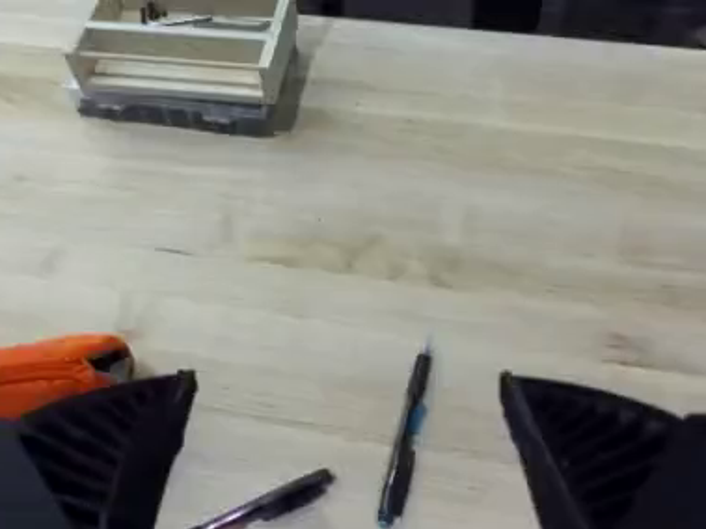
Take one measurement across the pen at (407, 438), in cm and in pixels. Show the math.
Real span ≈ 14.0 cm
Opposite edges: (385, 528), (430, 347)
Span in pixels = √((430 − 385)² + (528 − 347)²) = 187 px
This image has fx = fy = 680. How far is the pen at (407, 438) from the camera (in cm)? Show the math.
Distance from the camera = focal length × real span / span in pixels = 680 × 14.0 / 187 = 50.9 cm
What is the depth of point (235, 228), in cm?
58.5
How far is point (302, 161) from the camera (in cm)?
61.9
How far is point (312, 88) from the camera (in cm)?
66.4
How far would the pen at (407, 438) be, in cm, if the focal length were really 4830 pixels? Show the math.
Distance from the camera = focal length × real span / span in pixels = 4830 × 14.0 / 187 = 361.6 cm
